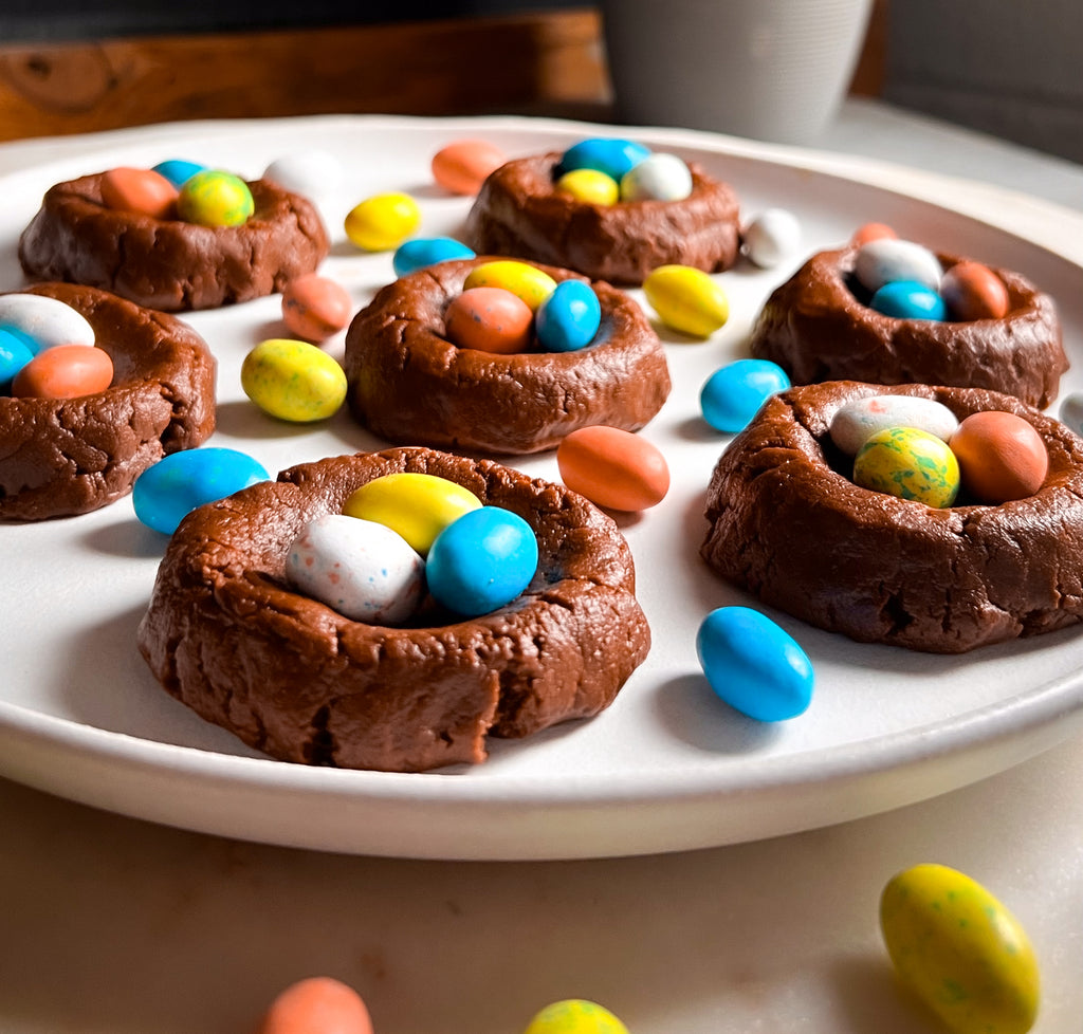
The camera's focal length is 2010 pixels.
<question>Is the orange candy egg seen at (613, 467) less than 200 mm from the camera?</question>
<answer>No</answer>
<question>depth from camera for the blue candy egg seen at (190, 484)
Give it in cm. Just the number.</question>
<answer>30.9</answer>
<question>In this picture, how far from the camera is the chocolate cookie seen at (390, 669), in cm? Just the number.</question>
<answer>26.1</answer>
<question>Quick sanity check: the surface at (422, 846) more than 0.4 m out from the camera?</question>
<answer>No</answer>
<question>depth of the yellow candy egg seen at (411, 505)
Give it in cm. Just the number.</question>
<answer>28.0</answer>
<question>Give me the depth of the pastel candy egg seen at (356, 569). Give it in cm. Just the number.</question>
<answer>26.7</answer>
